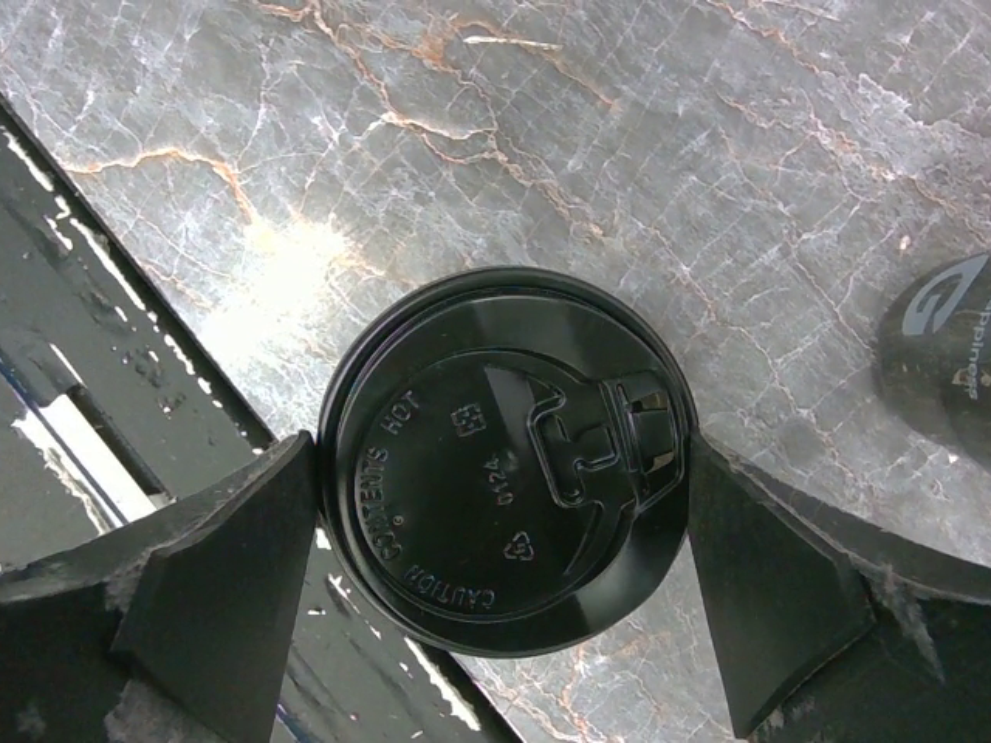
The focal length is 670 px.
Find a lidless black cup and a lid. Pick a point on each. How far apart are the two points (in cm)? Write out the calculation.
Lidless black cup: pixel (970, 333), depth ≈ 16.8 cm
Lid: pixel (510, 410), depth ≈ 14.4 cm
Gap in the image plane ≈ 11.8 cm
Depth gap = 16.8 − 14.4 = 2.4 cm
Distance = √(gap in the image plane² + depth gap²) = √(11.8² + 2.4²) = 12.0 cm
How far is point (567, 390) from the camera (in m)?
0.144
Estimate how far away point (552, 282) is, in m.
0.148
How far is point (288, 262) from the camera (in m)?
0.249
